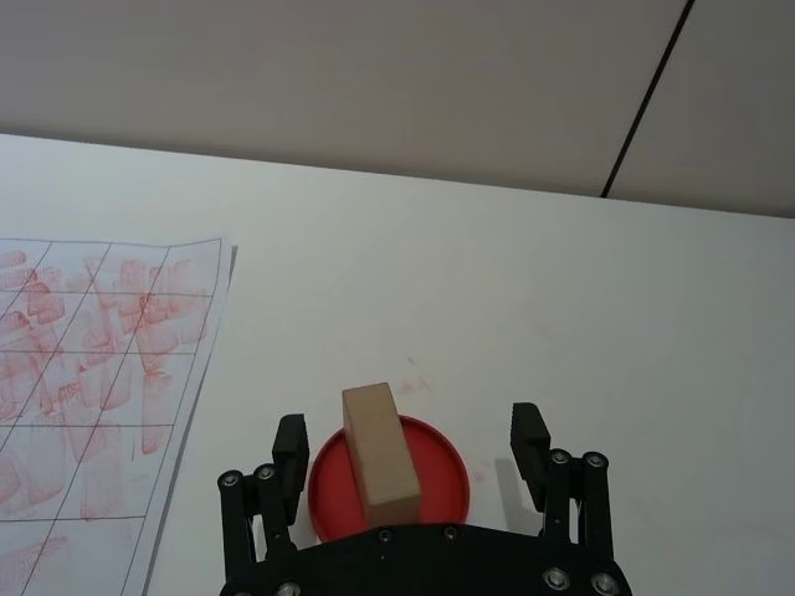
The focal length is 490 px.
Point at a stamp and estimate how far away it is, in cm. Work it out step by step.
Pixel: (377, 453)
Endpoints: (354, 462), (408, 448)
Apparent size = √((408 - 354)² + (462 - 448)²) = 56 px
Real size ≈ 1.9 cm
Distance from the camera = focal length · real size / apparent size = 490 · 1.9 / 56 = 16.6 cm
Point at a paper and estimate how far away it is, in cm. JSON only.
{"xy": [87, 360], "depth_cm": 23.2}
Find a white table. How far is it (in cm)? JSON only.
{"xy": [559, 311], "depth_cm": 29.2}
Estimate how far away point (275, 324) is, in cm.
26.0
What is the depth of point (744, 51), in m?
0.32
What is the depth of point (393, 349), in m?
0.26
